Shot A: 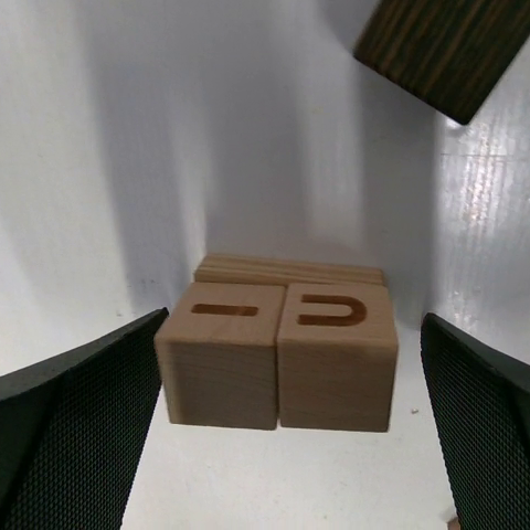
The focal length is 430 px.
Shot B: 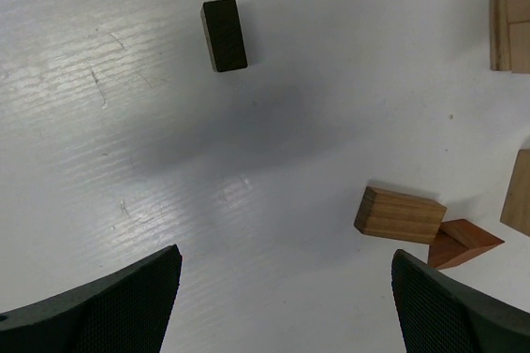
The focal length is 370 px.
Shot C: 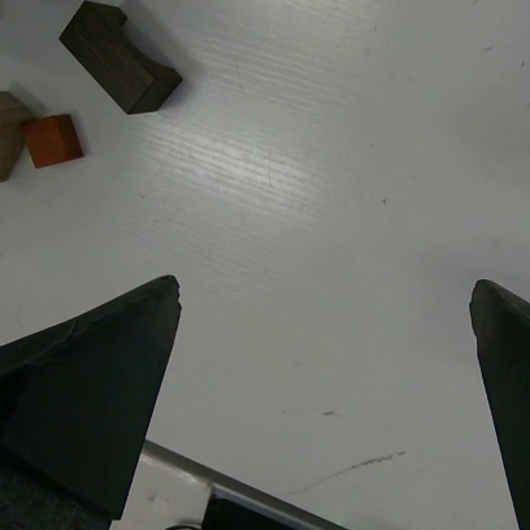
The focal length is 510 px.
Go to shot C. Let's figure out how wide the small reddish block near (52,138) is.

3.4 cm

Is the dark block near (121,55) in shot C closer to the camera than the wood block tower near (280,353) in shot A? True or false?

False

